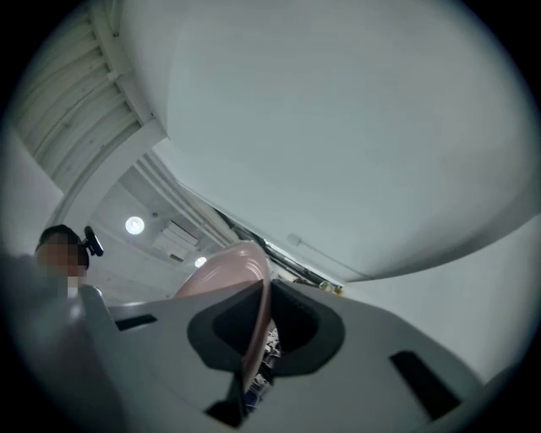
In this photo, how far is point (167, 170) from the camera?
2494 millimetres

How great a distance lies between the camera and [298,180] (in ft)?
1.447

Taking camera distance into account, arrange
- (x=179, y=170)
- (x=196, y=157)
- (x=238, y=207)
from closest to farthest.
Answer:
(x=196, y=157) < (x=238, y=207) < (x=179, y=170)

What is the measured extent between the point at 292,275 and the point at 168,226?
184.23 inches

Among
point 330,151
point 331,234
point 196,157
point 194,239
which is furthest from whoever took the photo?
point 194,239

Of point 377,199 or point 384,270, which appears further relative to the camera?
point 384,270

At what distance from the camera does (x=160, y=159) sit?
2.150 meters

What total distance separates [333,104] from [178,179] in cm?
316.6

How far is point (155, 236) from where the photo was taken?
344.2cm

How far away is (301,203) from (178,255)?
5.680m

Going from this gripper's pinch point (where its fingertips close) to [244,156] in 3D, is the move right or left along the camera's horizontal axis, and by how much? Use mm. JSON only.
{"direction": "left", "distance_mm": 108}

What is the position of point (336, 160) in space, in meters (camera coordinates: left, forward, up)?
(-0.168, 0.295, 0.147)

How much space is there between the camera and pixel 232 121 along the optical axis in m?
0.383

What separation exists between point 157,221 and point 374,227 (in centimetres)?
505.7

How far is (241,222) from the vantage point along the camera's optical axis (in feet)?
4.804

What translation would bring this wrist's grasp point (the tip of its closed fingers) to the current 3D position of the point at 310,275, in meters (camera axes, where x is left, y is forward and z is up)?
(-0.967, 2.783, -1.385)

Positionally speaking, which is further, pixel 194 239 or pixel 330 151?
pixel 194 239

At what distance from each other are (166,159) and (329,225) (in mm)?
2442

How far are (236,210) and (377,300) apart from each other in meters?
1.257

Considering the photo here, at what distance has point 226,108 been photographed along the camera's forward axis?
1.130ft

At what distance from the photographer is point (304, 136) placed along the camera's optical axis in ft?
0.968

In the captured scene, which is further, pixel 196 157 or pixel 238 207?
pixel 238 207

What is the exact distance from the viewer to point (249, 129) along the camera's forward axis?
37.6 centimetres

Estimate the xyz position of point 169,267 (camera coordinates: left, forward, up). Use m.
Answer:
(4.165, 4.171, -2.084)

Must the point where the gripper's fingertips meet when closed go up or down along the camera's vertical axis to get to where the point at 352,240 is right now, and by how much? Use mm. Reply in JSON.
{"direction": "down", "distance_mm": 52}

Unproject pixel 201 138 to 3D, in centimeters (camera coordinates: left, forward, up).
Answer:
(38.1, 57.9, 42.8)

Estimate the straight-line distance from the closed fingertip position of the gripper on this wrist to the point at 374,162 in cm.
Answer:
32.6
